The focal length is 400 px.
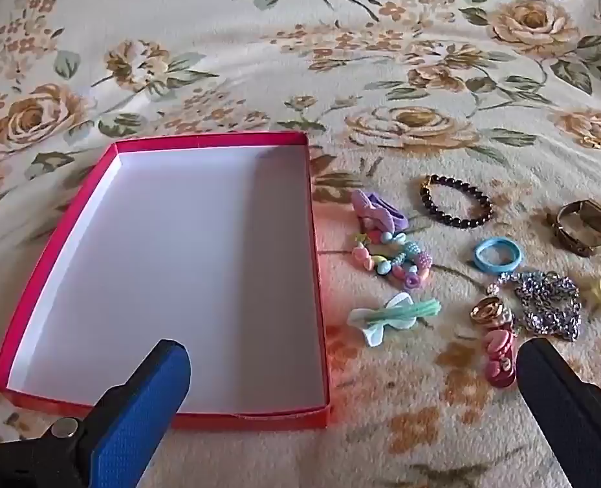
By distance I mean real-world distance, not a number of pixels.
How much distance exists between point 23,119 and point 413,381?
61.6 centimetres

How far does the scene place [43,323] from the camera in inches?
9.87

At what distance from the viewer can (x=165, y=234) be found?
1.052ft

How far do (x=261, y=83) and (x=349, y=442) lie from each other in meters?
0.47

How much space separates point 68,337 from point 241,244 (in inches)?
6.03

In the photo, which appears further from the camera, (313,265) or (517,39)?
(517,39)

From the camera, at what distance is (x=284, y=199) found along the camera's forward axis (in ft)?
1.14

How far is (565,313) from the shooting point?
0.737 ft

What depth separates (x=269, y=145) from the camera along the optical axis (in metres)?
0.40

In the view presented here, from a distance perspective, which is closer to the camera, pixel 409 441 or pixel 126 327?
pixel 409 441

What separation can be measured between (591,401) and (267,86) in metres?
0.52

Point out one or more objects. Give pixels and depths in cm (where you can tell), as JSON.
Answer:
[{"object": "colourful bead bracelet", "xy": [394, 261]}, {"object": "black bead bracelet", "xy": [455, 201]}, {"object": "blue ring", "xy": [497, 256]}, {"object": "watch", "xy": [583, 226], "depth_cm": 28.9}, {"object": "silver chain", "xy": [548, 303]}, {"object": "red box", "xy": [22, 303], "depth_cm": 23.2}]

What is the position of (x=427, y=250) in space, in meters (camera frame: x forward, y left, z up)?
(0.292, -0.096, -0.005)

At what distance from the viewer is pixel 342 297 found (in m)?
0.27

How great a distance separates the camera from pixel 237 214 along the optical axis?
0.34 meters

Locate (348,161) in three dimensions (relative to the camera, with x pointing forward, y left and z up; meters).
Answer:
(0.386, -0.047, 0.082)

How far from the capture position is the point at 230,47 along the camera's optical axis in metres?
0.54

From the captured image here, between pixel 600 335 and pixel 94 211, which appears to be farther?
pixel 94 211
